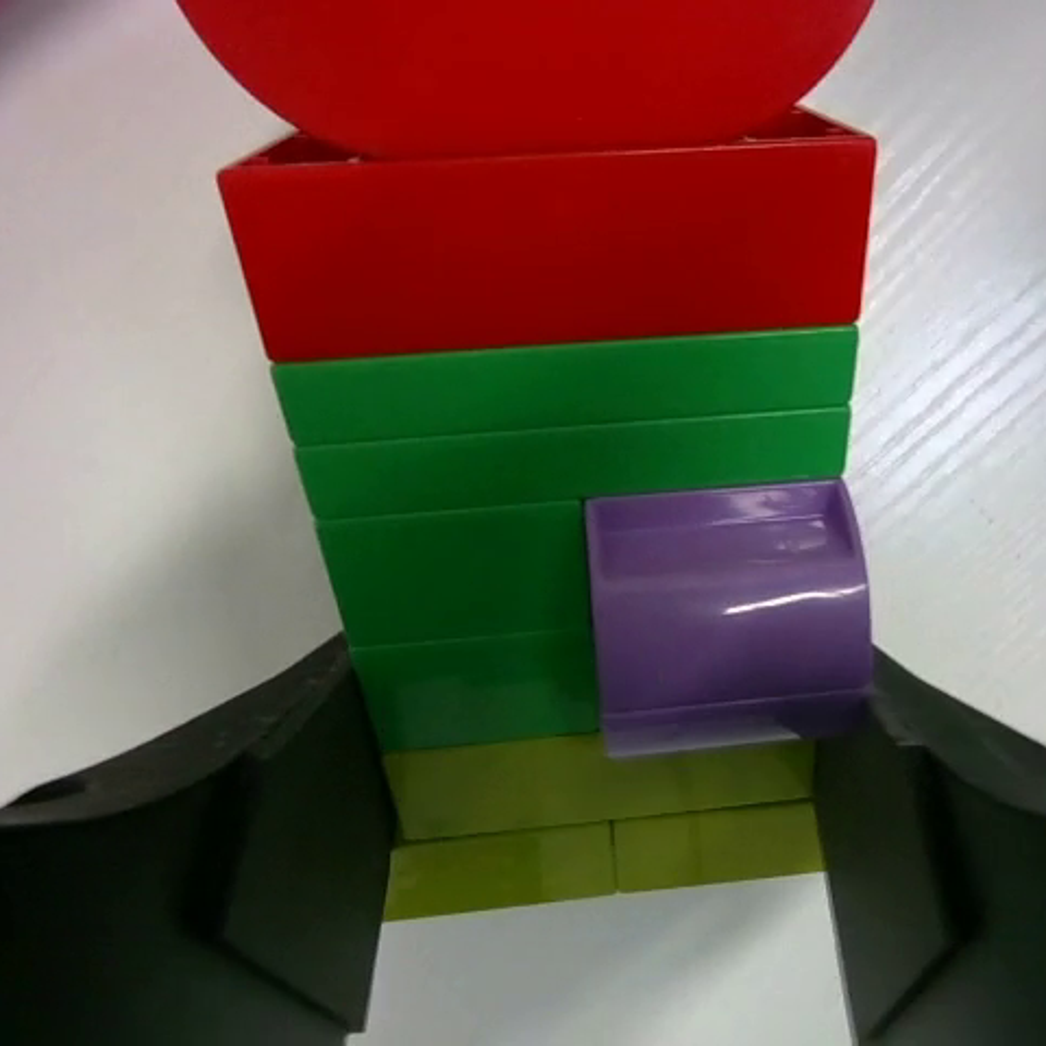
1. In the real world, how long is the small green brick at <436, 473>, in cm?
6.2
2. Looking at the purple brick at <733, 593>, how wide is it, in cm?
3.1
3. What's the overall length of the green square brick at <534, 386>, in cm?
6.3
4. how far away is the green square brick at <534, 386> from the camera in this shot
In cm, please.
9.2
5. camera to the small green brick at <436, 473> distance pls
In cm, please.
9.7
